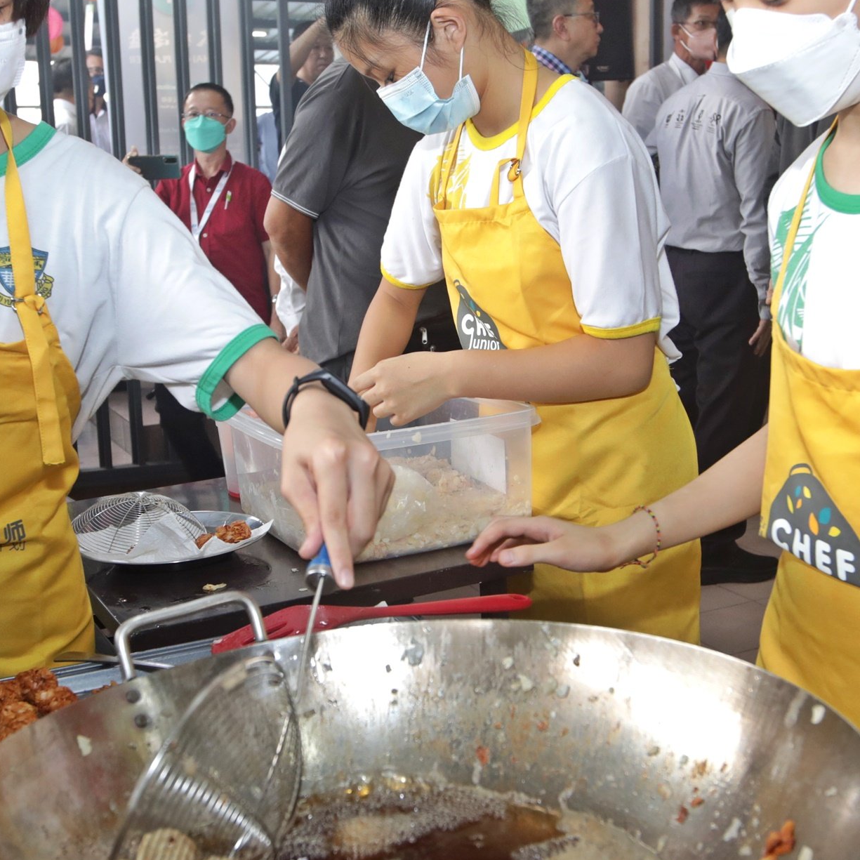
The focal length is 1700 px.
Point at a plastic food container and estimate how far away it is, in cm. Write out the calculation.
Pixel: (425, 470)
Edge pixels: (240, 488), (531, 467)
Span in pixels = sqrt((531 - 240)**2 + (488 - 467)**2) = 292 px
Physical span ~ 31.7 cm
Depth = focal length * physical span / span in pixels = 1700 * 31.7 / 292 = 184.6 cm
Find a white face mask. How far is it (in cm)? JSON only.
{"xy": [807, 56], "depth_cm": 117.1}
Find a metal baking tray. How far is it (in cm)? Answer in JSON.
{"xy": [68, 676], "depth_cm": 129.9}
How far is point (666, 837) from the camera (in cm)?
104.7
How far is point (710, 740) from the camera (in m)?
1.046
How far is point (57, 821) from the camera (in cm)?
101.5
